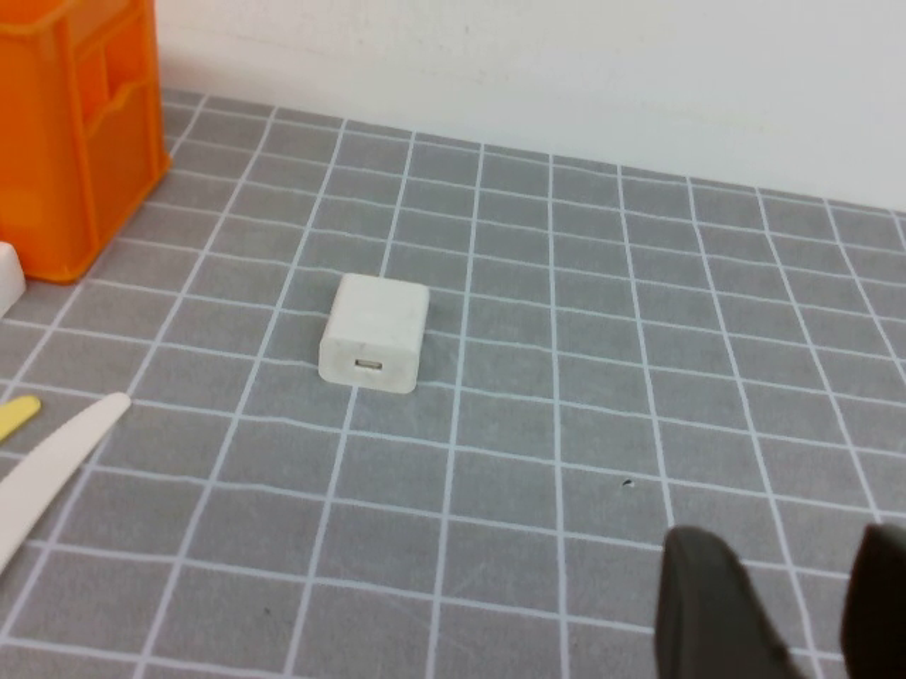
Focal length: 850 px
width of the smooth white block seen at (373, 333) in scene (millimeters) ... 44
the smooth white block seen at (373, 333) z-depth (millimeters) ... 391
